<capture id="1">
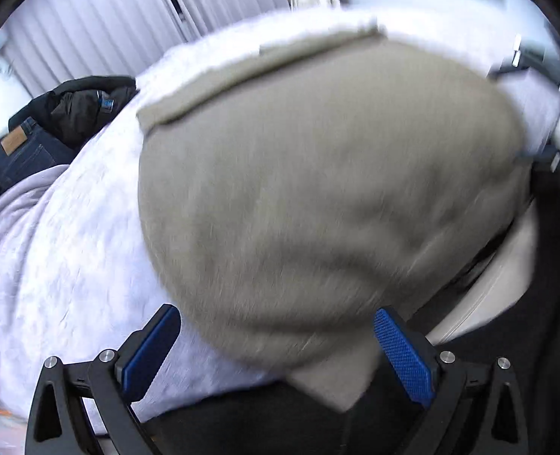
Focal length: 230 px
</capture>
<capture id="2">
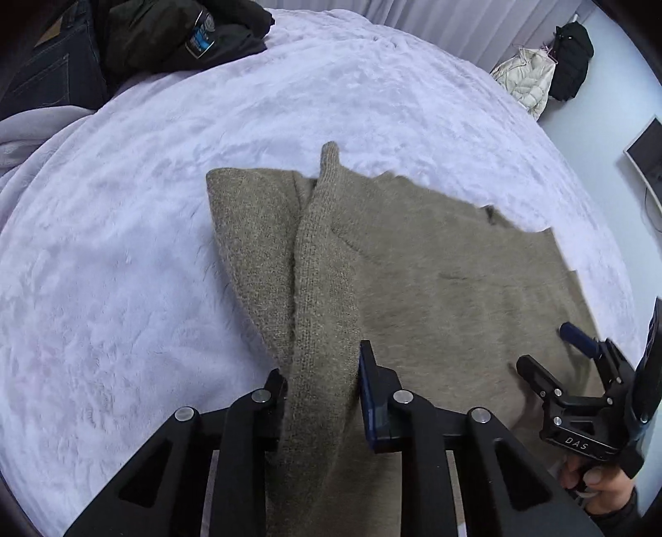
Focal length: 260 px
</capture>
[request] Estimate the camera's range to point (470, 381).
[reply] 150 mm.
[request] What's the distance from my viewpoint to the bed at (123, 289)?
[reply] 130 mm.
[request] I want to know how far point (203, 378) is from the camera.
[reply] 125 mm.
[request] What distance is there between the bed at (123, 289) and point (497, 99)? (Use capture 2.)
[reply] 982 mm.
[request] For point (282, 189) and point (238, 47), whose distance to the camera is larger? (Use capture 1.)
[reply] Point (238, 47).
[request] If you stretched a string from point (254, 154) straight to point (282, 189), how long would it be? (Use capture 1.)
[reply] 37 mm.
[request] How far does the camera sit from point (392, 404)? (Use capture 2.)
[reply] 75 mm.
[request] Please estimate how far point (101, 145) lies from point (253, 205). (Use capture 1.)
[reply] 498 mm.
